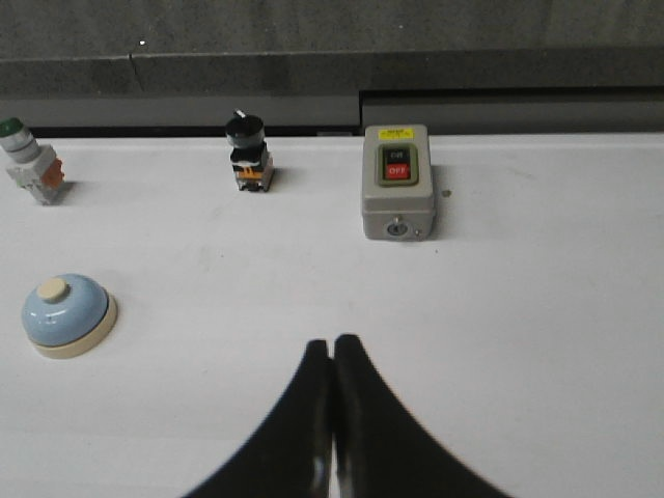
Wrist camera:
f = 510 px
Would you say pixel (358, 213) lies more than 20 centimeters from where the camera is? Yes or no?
Yes
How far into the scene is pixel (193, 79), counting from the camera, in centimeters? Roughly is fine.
52 centimeters
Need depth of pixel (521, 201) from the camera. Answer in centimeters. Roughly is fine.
47 centimeters
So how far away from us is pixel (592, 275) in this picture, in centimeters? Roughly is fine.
40 centimeters
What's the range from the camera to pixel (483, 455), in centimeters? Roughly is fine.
31 centimeters
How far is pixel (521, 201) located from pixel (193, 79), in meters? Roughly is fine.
0.34 meters
